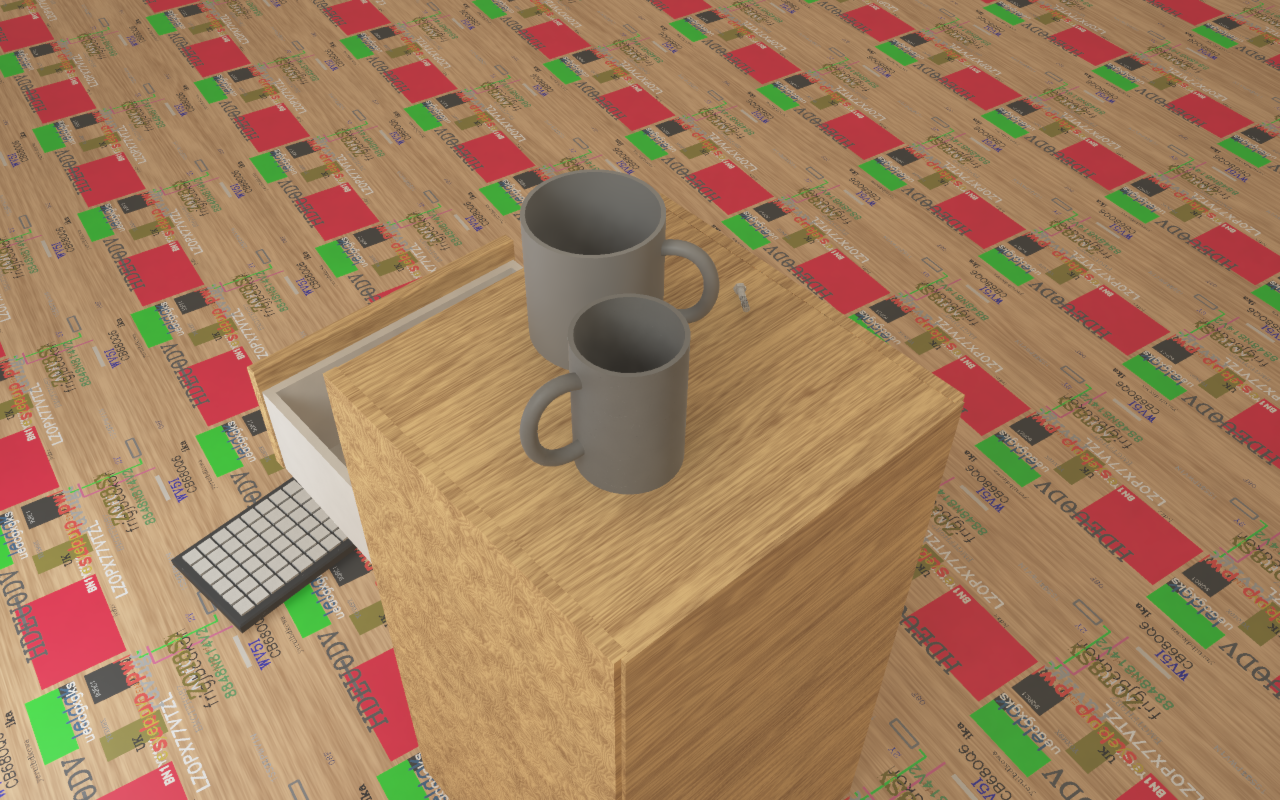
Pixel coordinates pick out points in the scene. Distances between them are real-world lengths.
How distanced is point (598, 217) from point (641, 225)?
0.03 meters

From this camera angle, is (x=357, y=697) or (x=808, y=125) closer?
(x=357, y=697)

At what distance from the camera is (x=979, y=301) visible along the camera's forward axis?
5.357 feet

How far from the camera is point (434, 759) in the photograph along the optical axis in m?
1.09

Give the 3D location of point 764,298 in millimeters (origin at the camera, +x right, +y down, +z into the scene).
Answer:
(86, -70, 819)

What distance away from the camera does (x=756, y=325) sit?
80.0 cm

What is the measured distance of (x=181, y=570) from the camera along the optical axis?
129.5 centimetres

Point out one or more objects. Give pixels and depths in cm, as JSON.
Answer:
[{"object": "bolt", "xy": [742, 296], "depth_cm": 81.1}]

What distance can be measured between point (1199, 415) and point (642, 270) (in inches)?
40.97

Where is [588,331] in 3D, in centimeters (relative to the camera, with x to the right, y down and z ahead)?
(-2.9, -3.9, 67.6)

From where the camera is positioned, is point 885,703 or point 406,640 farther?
point 885,703

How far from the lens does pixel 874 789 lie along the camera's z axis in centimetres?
113.8

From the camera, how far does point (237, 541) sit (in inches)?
51.81

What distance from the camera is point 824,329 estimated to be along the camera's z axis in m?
0.80

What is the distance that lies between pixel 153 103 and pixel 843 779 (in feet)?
5.12

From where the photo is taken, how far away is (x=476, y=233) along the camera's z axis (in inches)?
68.02

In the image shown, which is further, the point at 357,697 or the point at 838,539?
the point at 357,697

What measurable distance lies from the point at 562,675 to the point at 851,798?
551 mm
